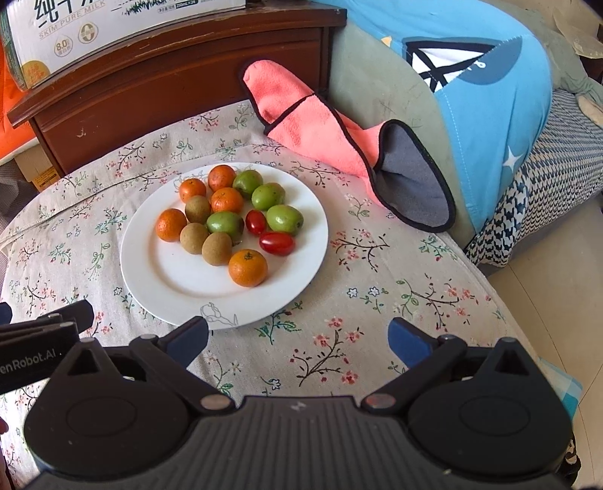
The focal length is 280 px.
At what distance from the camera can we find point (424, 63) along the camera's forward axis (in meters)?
0.215

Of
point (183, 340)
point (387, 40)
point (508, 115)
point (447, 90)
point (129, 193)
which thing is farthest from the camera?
point (129, 193)

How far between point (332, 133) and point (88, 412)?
1.149ft

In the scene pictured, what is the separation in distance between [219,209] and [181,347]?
185mm

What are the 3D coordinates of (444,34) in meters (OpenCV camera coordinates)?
(0.138, -0.205, 0.175)

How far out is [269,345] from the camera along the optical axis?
210 millimetres

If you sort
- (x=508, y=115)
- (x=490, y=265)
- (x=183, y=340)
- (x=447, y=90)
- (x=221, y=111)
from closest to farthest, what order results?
(x=183, y=340)
(x=508, y=115)
(x=447, y=90)
(x=221, y=111)
(x=490, y=265)

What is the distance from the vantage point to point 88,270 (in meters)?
0.247

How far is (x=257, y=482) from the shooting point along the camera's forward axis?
0.034 meters

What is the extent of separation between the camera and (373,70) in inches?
11.69

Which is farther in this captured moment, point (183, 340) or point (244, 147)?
point (244, 147)

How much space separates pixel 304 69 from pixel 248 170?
21.8cm

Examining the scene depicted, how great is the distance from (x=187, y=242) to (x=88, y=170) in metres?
0.230

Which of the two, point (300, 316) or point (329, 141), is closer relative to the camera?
point (300, 316)

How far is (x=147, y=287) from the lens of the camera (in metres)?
0.221

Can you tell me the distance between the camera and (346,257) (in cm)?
25.8

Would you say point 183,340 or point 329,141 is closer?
point 183,340

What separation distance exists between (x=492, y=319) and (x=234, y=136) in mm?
382

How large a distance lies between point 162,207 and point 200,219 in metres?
0.059

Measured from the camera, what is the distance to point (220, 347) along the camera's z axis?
206 mm

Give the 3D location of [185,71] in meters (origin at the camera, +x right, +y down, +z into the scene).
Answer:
(-0.147, -0.241, 0.293)

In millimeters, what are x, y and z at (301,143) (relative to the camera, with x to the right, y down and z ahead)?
(5, -148, 359)

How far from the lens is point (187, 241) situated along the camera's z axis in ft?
0.785
